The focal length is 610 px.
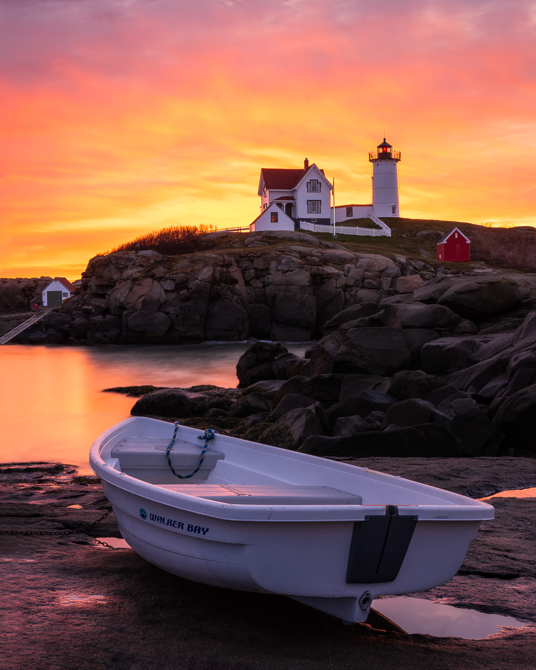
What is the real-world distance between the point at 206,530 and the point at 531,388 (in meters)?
7.17

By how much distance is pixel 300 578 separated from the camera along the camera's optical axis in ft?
12.6

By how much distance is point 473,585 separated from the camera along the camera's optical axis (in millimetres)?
4840

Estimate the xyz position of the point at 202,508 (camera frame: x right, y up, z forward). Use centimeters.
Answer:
(-43, -113, 397)

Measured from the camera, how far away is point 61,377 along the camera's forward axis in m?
25.8

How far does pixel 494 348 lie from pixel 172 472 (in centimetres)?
909

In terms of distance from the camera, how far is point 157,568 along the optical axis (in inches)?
203

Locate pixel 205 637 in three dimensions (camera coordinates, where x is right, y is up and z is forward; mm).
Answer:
(-400, -1930, 3902)

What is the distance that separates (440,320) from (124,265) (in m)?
29.9

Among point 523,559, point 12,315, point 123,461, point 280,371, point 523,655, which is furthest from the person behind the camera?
point 12,315

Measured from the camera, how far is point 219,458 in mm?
6773

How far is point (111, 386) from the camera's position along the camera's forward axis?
23.1 metres

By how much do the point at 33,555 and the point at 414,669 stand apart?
3.38 meters

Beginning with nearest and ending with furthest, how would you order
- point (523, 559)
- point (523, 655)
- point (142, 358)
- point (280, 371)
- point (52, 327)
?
point (523, 655), point (523, 559), point (280, 371), point (142, 358), point (52, 327)

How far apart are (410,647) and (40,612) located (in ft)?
8.05

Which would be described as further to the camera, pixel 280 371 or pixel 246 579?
pixel 280 371

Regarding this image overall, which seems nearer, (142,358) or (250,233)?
(142,358)

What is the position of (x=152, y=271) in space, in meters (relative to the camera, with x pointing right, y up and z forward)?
(-7.36, 4.06, 38.88)

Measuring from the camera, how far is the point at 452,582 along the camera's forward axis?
4.94m

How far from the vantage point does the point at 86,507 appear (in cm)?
746

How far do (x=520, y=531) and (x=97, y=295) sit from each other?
38.8 meters

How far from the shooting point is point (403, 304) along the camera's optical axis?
17.0 m

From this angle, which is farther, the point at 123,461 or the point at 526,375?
the point at 526,375
